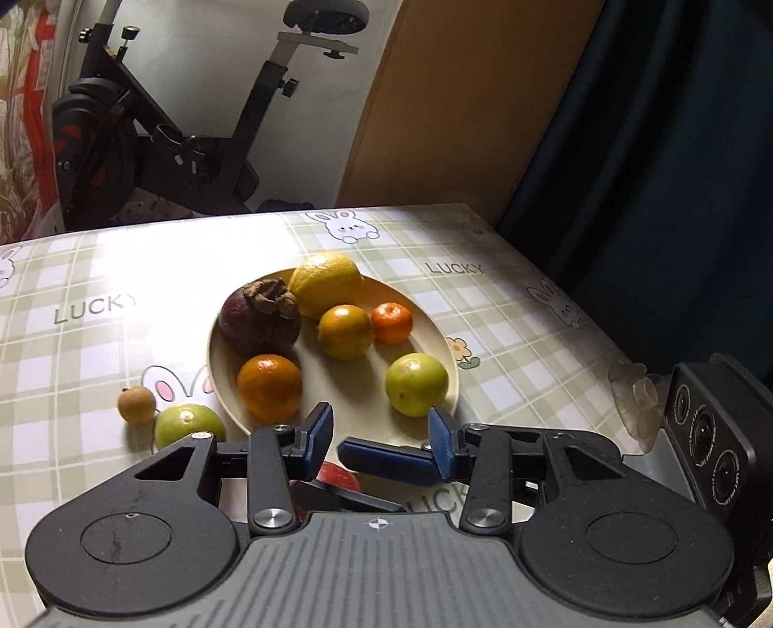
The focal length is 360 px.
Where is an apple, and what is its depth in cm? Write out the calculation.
Position in the image: (417, 378)
Endpoints: (392, 405), (439, 361)
Size in pixels = √((439 - 392)² + (405 - 361)²) = 64 px
Physical size ≈ 4.7 cm
Distance = focal length × physical size / size in pixels = 360 × 4.7 / 64 = 26.4 cm
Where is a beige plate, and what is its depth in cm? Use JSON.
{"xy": [363, 413], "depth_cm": 26.4}
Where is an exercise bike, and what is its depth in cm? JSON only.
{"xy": [103, 158], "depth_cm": 75.1}
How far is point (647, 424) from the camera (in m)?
0.33
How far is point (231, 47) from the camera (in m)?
0.84
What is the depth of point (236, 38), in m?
0.82
